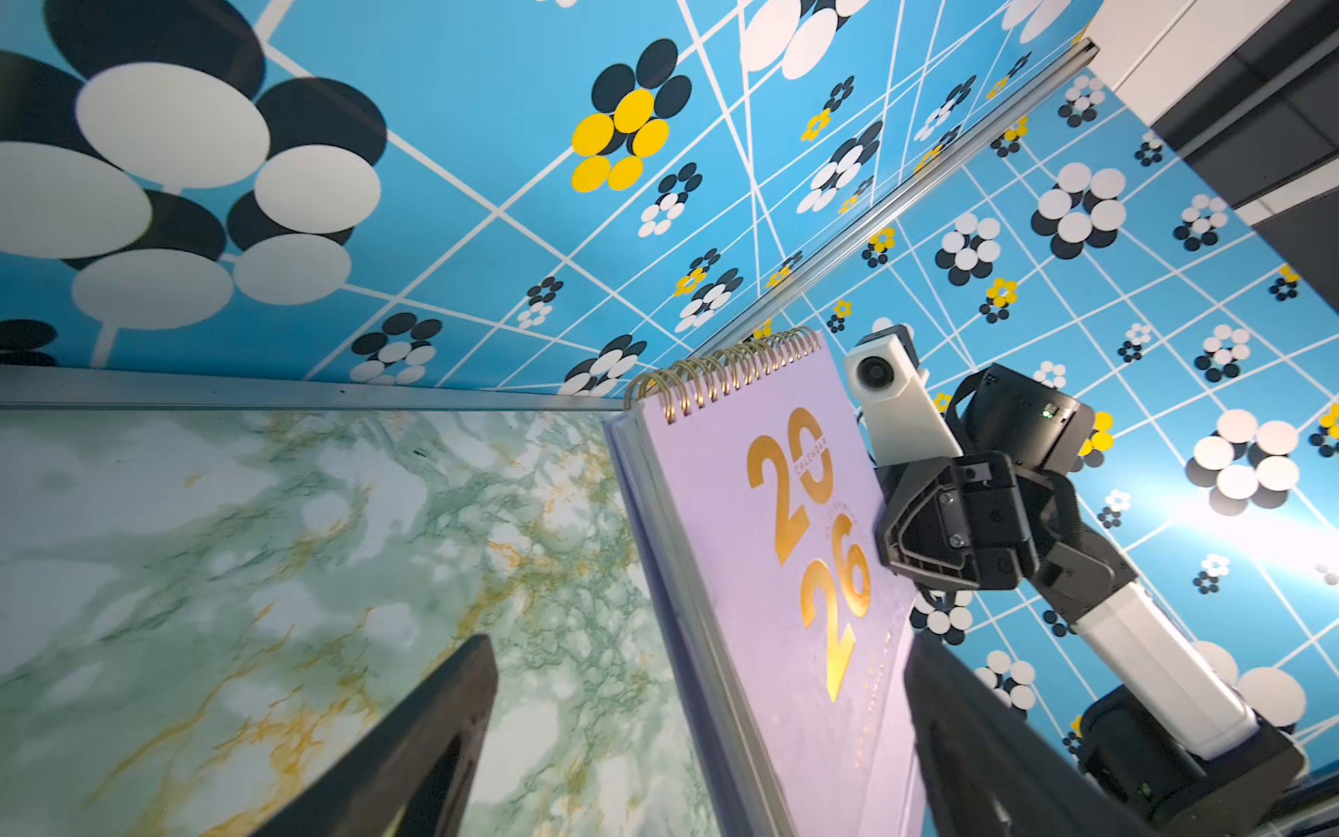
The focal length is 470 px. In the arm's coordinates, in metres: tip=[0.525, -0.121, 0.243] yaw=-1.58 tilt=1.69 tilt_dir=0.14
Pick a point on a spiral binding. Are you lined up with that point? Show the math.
Spiral binding: at (704, 379)
Spot straight below the gripper: below the image
Error right in the image ≈ -0.029 m
Error up in the image ≈ 0.060 m
Image right, in the arm's axes = (cos(yaw), sin(yaw)) = (cos(-1.58), sin(-1.58)) = (-0.009, -1.000)
Image up, in the arm's axes = (-sin(yaw), cos(yaw)) = (1.000, -0.009)
Move = error right × image right + error up × image up = -0.029 × (-0.009, -1.000) + 0.060 × (1.000, -0.009) = (0.060, 0.028) m
Goal = tip + move = (0.525, -0.121) + (0.060, 0.028) = (0.585, -0.093) m
Length of the move = √(0.060² + 0.028²) = 0.066 m
Lined up (within 0.02 m)? 0.066 ≥ 0.02, so no
